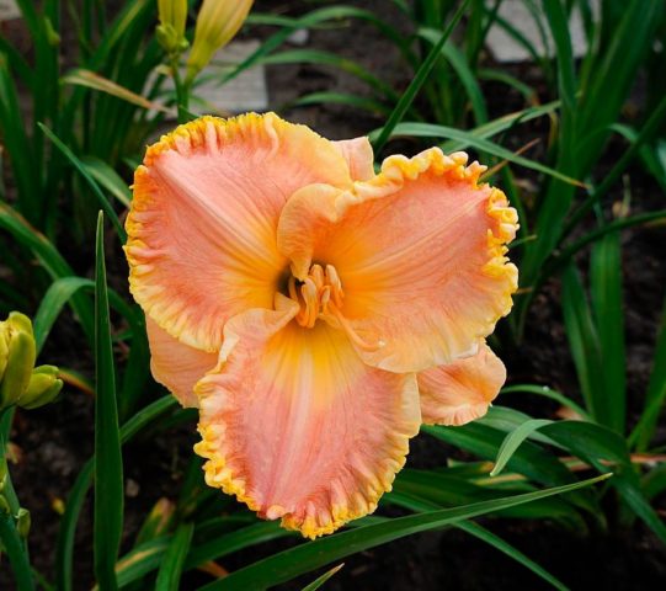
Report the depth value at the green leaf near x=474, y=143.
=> 23.3 inches or so.
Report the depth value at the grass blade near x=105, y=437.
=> 17.9 inches or so.
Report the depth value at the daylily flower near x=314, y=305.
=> 18.2 inches or so.
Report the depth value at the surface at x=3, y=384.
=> 16.6 inches or so.
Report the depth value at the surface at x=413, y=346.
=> 18.0 inches or so.
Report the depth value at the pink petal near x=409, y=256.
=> 18.0 inches or so.
